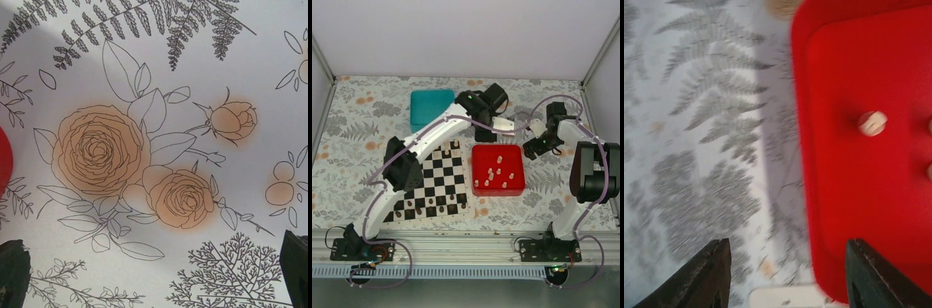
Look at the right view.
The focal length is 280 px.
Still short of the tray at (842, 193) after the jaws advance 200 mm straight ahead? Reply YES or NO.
NO.
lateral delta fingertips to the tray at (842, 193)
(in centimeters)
4 cm right, approximately.
